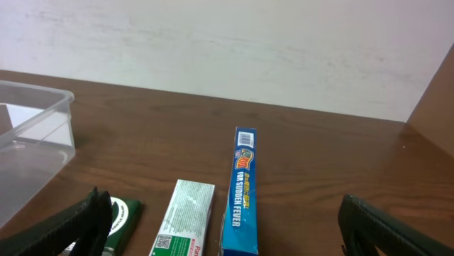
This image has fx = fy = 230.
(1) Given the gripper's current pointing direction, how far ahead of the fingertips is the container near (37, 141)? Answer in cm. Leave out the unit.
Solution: 16.8
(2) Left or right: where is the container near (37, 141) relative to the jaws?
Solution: left
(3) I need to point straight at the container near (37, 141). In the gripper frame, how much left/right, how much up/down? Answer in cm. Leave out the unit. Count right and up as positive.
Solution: (-22.7, -5.9)
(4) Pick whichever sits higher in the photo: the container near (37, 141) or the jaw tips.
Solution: the container near (37, 141)
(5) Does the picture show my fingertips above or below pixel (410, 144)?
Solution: below
